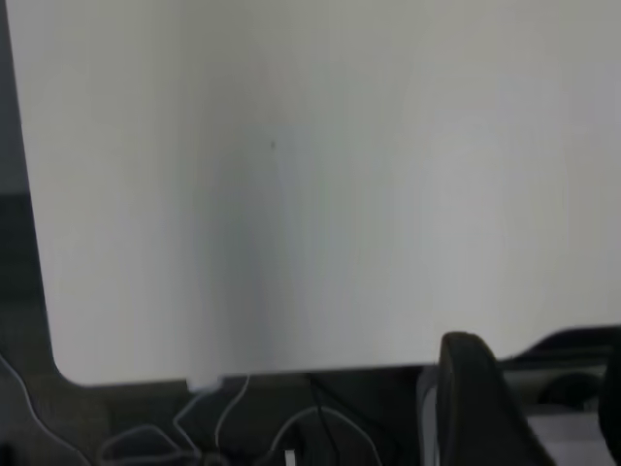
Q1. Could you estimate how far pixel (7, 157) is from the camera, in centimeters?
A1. 88.1

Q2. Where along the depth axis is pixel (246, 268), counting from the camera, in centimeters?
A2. 52.4

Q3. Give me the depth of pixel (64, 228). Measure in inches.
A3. 20.9

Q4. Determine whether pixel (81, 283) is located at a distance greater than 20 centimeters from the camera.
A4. yep

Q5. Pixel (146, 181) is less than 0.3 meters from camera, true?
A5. nope

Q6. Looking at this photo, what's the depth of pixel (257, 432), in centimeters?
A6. 141.1

